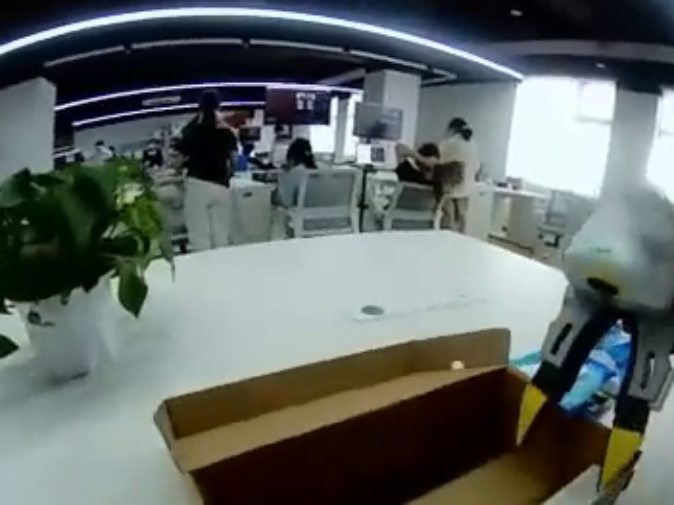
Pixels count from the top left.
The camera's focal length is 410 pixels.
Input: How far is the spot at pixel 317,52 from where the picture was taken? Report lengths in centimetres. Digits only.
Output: 542.5
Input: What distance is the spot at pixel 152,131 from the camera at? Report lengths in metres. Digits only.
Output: 5.979
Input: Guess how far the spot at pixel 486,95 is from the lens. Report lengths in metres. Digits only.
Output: 5.489
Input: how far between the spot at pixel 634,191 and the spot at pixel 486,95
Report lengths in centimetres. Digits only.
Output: 612.0
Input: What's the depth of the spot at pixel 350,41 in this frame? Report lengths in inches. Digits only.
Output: 196.3
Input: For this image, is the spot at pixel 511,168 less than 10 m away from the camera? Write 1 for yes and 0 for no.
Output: 1
